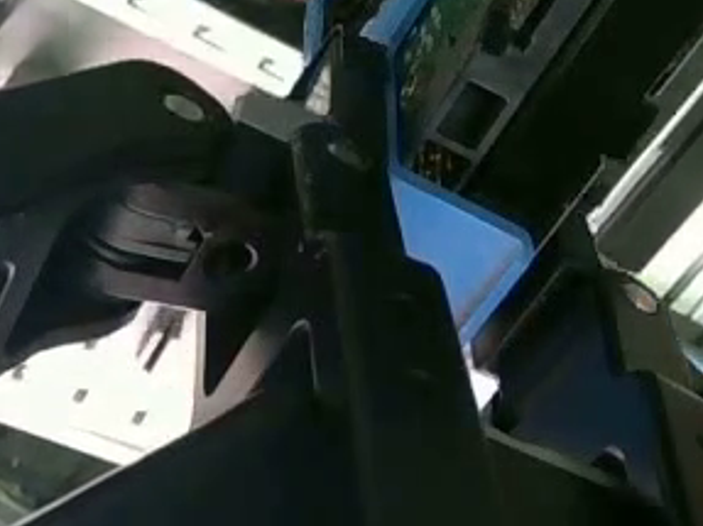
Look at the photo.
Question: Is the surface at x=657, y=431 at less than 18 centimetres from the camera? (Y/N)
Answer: Y

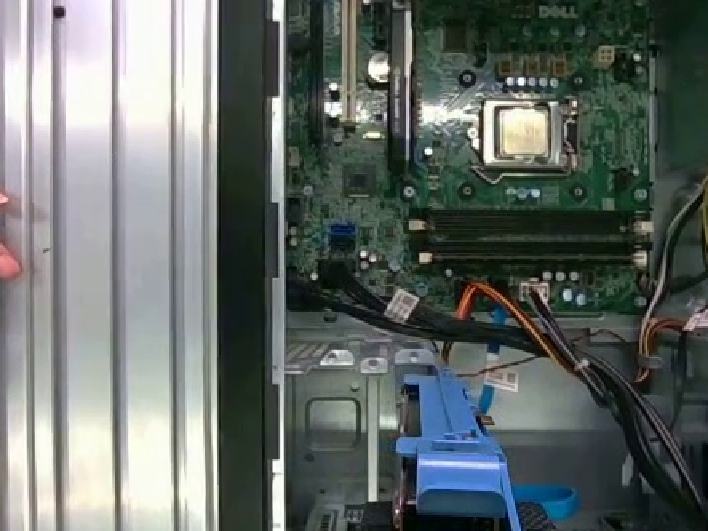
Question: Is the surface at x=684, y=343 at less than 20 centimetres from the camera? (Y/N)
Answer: N

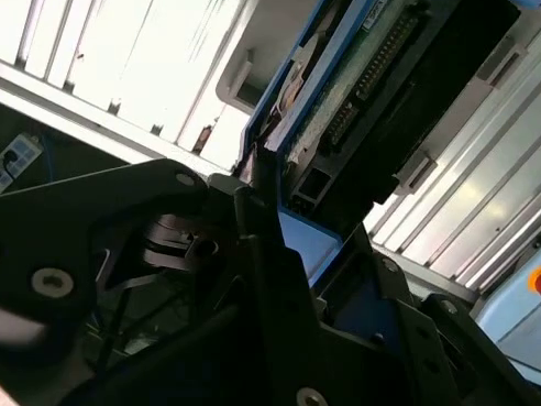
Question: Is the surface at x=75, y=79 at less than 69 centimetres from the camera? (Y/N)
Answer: Y

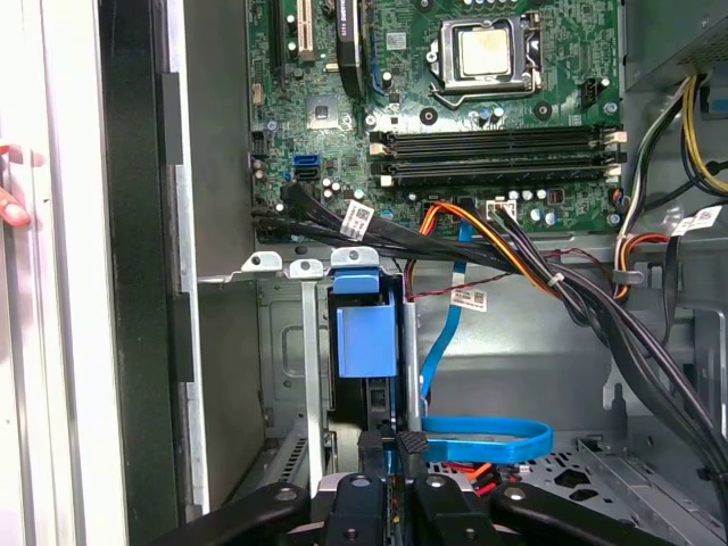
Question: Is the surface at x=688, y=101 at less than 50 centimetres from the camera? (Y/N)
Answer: Y

